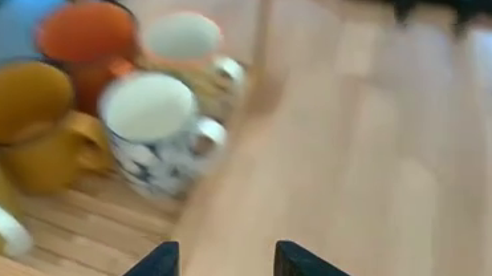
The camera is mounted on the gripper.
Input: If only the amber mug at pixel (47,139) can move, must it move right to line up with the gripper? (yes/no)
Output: yes
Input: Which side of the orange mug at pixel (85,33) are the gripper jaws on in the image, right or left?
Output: right
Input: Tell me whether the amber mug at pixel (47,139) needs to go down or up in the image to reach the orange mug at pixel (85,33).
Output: up
